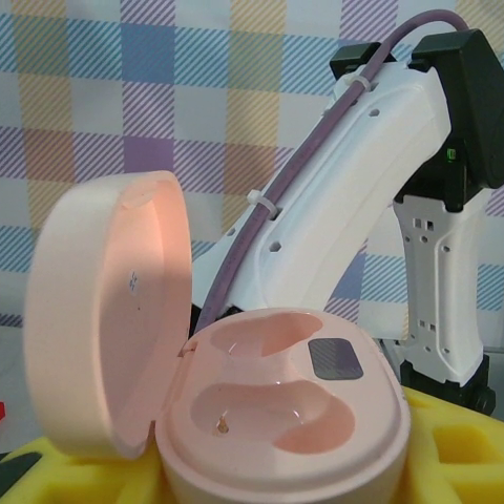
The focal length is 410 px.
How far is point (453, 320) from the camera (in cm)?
36.0
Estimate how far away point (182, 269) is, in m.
0.101
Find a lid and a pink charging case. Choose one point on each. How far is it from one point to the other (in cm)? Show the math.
Lid: pixel (112, 214), depth ≈ 5.7 cm
Pink charging case: pixel (278, 406), depth ≈ 6.5 cm
Offset across the image ≈ 3.8 cm
Depth offset = 6.5 - 5.7 = 0.8 cm
Distance = √(offset across the image² + depth offset²) = √(3.8² + 0.8²) = 3.9 cm
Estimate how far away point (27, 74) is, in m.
0.683
